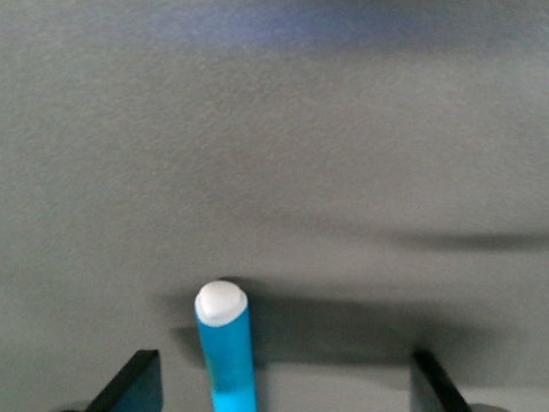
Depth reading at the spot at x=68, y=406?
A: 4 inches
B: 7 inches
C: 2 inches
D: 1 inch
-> B
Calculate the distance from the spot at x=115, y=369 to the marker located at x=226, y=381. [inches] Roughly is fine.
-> 2 inches
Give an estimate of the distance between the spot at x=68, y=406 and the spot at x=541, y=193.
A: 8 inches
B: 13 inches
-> A
